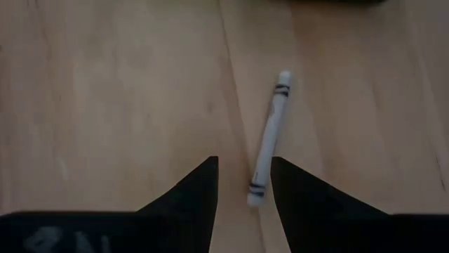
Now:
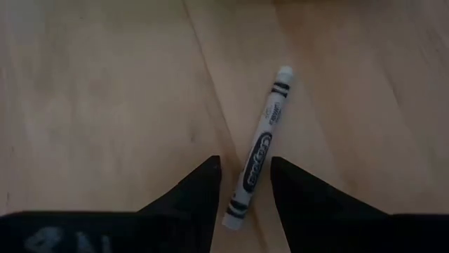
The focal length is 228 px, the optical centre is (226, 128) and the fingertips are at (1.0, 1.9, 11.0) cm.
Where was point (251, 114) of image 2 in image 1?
[260, 105]
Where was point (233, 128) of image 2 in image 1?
[245, 116]
